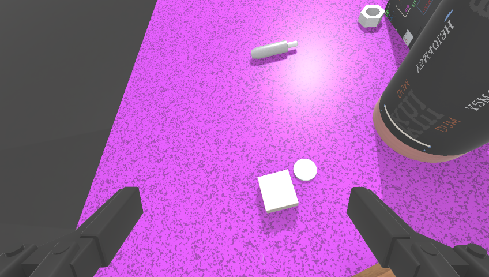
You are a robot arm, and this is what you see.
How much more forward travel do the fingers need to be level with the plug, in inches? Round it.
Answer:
~6 inches.
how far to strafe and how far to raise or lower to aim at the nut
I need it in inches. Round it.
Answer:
Right by 5 inches, up by 4 inches.
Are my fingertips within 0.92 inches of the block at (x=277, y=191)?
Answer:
No.
